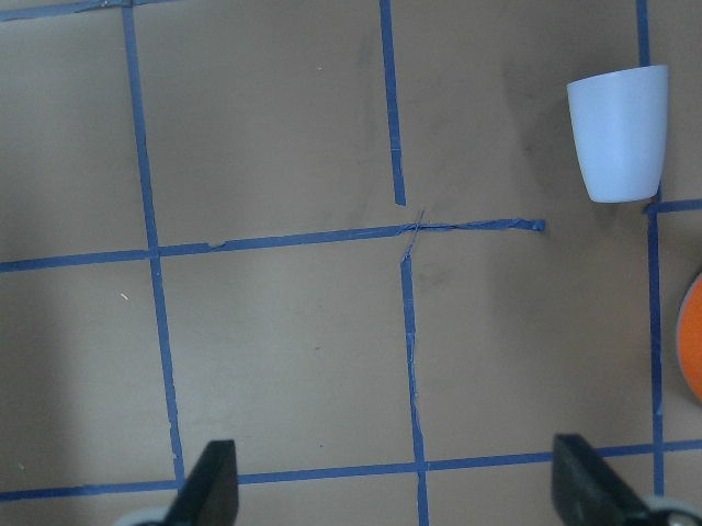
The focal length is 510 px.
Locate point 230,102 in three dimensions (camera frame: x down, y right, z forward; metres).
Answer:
(-0.154, -0.115, 0.484)

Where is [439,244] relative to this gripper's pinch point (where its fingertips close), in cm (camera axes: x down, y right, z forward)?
(-7.7, 7.2, 33.2)

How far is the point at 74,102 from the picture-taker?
486mm

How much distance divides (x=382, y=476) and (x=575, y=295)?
263mm

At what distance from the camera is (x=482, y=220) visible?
0.49m

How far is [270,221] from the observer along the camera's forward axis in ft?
1.62

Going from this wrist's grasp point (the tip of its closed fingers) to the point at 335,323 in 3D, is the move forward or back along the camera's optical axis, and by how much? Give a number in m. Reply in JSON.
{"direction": "forward", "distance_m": 0.342}

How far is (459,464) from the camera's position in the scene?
0.51 metres

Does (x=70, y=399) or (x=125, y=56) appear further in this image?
(x=70, y=399)

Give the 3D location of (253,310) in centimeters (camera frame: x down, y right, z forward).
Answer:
(4.6, -9.7, 50.2)

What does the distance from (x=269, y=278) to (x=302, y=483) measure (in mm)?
213

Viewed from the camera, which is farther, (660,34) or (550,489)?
(550,489)

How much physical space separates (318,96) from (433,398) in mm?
314

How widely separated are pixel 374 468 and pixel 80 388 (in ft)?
1.01

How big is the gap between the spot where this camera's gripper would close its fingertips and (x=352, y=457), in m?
0.38

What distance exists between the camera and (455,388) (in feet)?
1.66

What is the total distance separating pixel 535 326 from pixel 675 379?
0.15m

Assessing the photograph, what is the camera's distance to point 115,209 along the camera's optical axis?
49.5 centimetres

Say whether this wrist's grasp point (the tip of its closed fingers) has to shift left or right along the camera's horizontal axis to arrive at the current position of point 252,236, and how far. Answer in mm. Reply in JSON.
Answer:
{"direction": "left", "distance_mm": 109}

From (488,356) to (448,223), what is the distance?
13.8 cm

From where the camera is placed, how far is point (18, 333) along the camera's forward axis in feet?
1.67

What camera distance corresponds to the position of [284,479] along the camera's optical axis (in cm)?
51.9

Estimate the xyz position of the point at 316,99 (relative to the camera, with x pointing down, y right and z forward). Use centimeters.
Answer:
(-15.7, -3.4, 48.2)

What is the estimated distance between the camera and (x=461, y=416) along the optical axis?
0.51 meters
